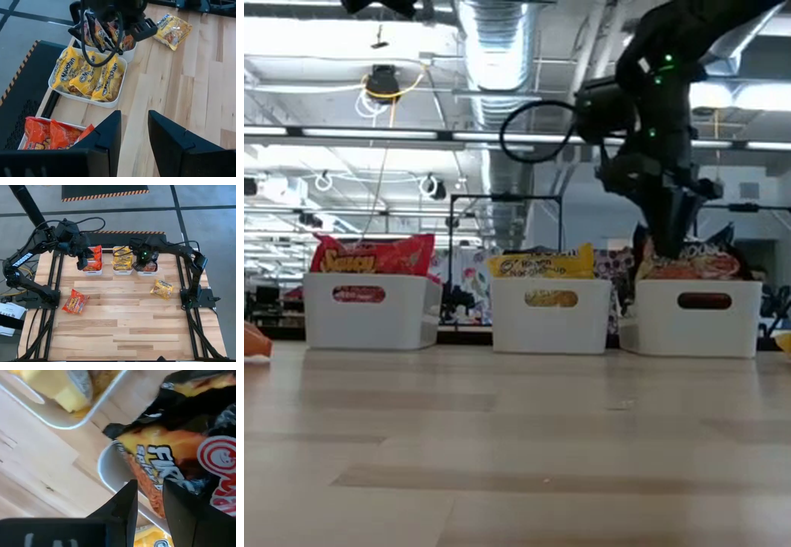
Q: how far are the fingertips from the dark packet at [173, 476]? -> 1.8cm.
